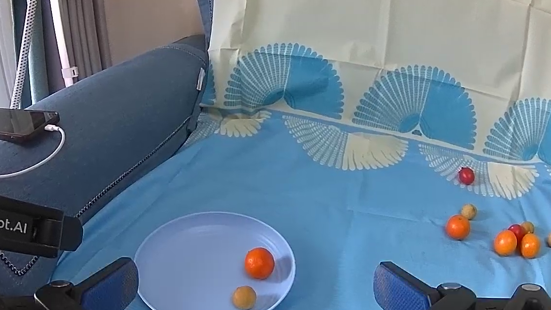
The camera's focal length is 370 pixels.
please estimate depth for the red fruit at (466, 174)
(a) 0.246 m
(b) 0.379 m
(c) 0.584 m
c
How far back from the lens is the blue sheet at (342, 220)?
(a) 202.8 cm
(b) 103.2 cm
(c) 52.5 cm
c
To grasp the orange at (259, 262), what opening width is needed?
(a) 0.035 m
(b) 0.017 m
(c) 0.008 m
a
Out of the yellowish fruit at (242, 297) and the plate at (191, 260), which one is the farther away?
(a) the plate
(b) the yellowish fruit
a
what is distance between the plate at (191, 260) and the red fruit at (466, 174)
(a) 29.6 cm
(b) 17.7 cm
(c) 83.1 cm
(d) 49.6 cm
d
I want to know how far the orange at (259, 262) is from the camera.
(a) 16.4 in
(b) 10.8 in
a
